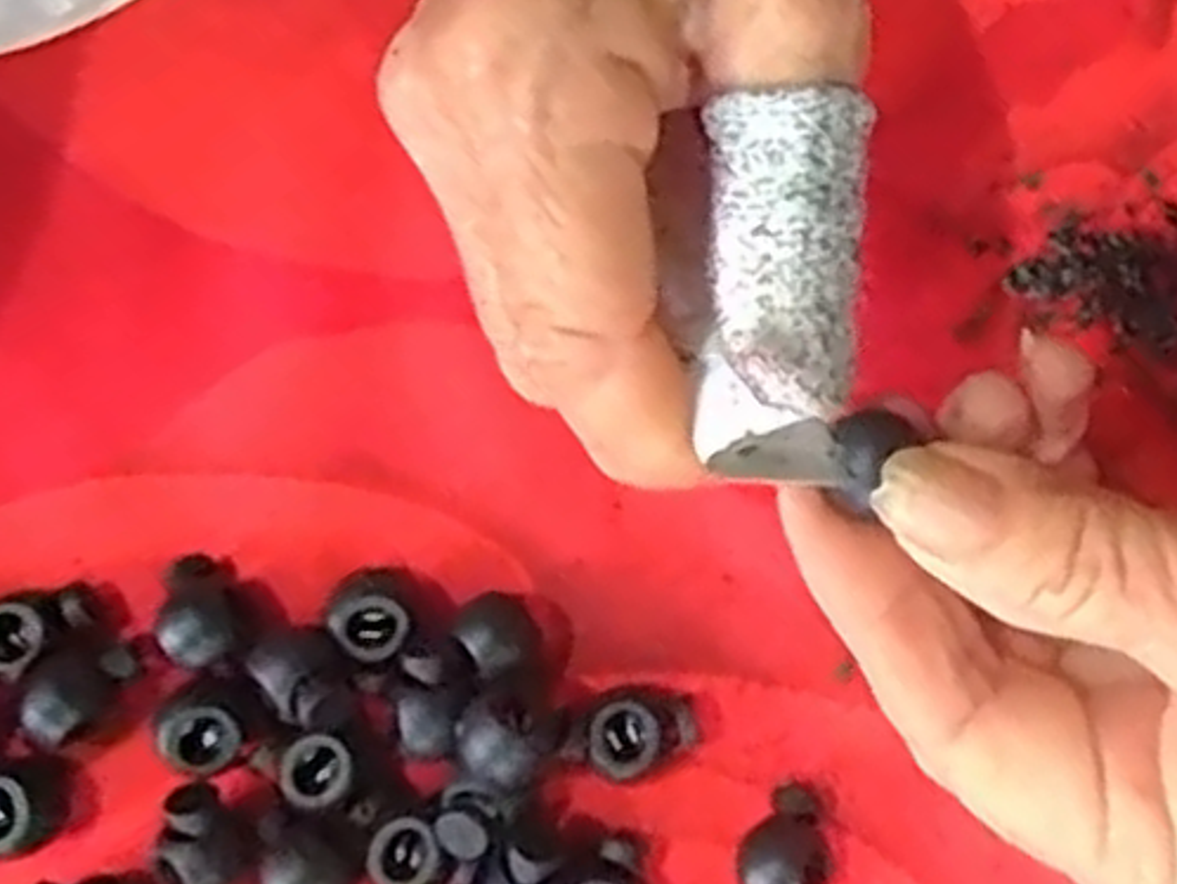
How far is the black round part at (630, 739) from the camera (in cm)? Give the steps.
Opposite edges: (562, 734), (698, 733)
Physical span ≈ 2.3 cm
Apparent span = sqrt((698 - 562)^2 + (734 - 733)^2) = 136 px
Focal length ≈ 1430 px
Depth = focal length * physical span / apparent span = 1430 * 2.3 / 136 = 24.2 cm
